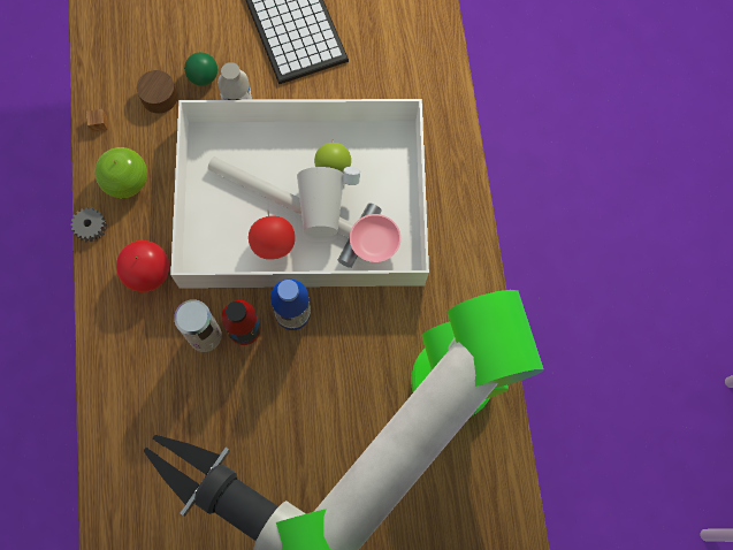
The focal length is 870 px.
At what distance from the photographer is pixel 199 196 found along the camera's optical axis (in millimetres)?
1462

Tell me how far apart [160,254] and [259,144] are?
26.7 cm

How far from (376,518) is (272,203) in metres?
0.586

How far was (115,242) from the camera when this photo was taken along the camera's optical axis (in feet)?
4.717

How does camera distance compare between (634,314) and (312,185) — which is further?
(634,314)

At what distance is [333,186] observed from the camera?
140.1 centimetres

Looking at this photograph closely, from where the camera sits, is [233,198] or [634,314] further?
[634,314]

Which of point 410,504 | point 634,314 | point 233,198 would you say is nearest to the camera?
point 410,504

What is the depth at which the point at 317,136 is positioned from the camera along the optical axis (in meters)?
1.500

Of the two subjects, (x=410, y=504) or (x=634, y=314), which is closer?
(x=410, y=504)

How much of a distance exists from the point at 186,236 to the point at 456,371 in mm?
566

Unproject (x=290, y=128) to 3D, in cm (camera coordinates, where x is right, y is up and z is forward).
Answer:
(-13.1, 25.3, 150.2)

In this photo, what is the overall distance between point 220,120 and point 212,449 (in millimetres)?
555

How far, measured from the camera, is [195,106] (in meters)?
1.446

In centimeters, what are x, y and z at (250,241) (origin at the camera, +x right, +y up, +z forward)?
(-18.5, 5.4, 138.7)

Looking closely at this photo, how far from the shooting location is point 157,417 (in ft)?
4.458

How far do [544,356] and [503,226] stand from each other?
35.6 centimetres

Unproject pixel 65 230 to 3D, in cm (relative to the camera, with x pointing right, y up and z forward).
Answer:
(-78.0, 11.5, 225.2)

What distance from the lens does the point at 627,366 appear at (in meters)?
2.195

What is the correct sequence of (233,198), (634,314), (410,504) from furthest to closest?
(634,314) → (233,198) → (410,504)

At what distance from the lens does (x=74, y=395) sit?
83.96 inches

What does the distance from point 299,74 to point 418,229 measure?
347 mm

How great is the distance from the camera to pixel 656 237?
7.531ft
